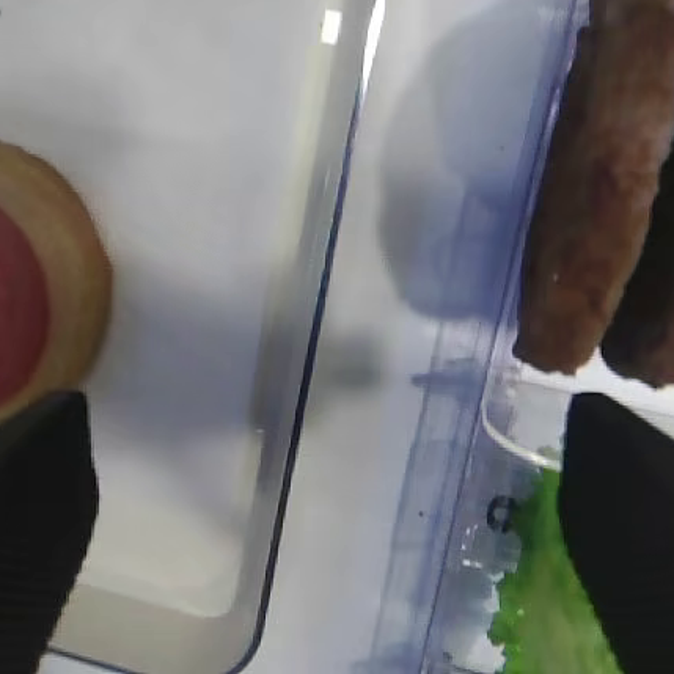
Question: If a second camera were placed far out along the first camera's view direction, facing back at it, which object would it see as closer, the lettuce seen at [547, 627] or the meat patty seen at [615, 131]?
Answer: The lettuce.

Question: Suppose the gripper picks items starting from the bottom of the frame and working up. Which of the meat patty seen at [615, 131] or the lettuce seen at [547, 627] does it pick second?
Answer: The meat patty.

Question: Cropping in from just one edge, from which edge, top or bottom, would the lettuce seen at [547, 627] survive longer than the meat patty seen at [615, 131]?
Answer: Top.

